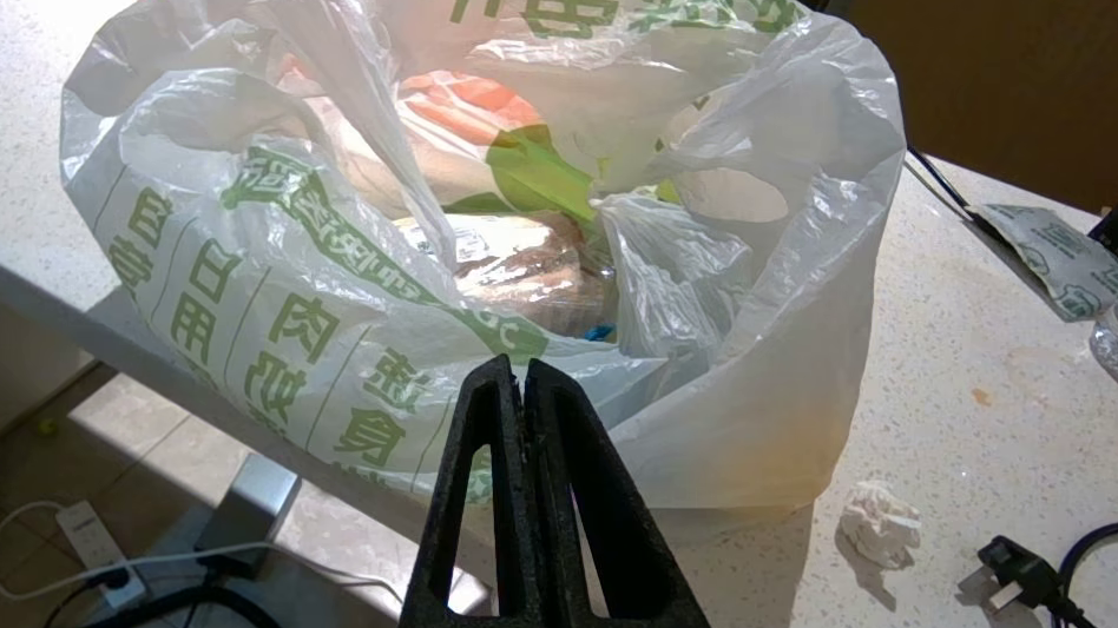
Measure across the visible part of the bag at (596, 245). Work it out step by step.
Actual size ≈ 33.7 cm
Edge pixels: (100, 245), (878, 245)
Apparent size = 878 - 100 = 778 px
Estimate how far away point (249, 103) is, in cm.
40.2
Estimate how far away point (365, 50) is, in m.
0.395
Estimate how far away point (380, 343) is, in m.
0.317
